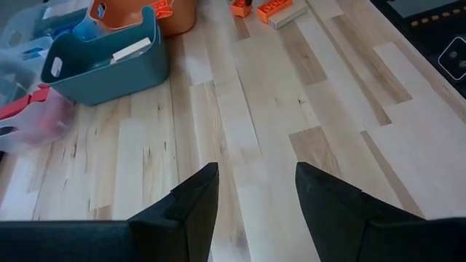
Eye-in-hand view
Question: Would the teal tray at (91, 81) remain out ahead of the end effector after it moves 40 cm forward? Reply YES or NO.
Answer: NO

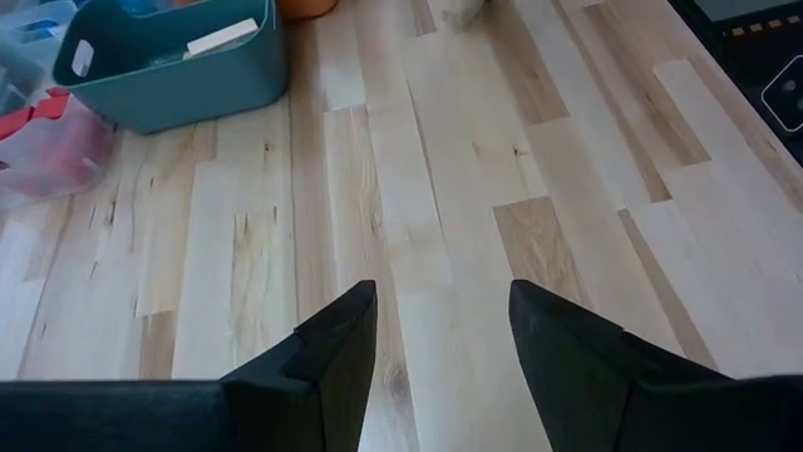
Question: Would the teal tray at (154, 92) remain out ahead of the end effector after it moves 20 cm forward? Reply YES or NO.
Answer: YES

